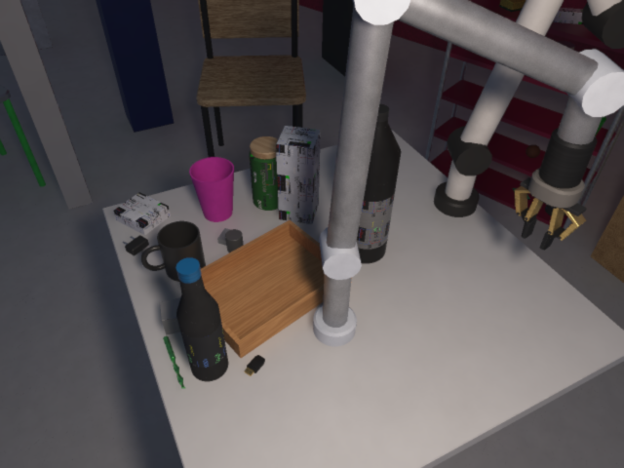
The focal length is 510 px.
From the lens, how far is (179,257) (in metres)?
0.906

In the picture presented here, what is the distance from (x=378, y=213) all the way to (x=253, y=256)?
26.3 centimetres

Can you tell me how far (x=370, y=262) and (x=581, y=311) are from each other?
1.269 ft

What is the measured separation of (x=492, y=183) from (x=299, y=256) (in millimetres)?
1637

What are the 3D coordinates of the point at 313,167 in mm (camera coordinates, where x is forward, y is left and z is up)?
(973, -3, 128)

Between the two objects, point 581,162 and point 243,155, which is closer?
point 581,162

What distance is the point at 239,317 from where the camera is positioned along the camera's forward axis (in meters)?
0.886

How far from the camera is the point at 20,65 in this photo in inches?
70.10

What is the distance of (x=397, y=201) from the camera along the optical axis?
1.132 meters

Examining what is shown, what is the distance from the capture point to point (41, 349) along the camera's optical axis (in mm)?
1687

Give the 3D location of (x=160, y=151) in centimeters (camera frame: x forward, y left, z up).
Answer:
(254.9, 76.0, 41.3)

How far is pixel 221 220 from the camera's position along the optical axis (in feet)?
3.521

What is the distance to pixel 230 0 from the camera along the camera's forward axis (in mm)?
2128

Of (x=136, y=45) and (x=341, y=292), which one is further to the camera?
(x=136, y=45)

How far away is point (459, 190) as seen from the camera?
3.496 ft

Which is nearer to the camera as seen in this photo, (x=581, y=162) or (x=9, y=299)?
(x=581, y=162)

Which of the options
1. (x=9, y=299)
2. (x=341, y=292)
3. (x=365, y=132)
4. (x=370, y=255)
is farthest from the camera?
(x=9, y=299)

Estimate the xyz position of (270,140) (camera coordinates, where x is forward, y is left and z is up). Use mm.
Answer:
(1033, 84, 189)

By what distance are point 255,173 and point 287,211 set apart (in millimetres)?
101

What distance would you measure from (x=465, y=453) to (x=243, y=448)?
961 millimetres

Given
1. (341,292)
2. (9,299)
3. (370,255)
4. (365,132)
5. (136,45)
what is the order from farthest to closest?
(136,45)
(9,299)
(370,255)
(341,292)
(365,132)

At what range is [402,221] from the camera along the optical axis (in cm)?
108.2

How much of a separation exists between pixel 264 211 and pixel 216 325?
41.7 centimetres
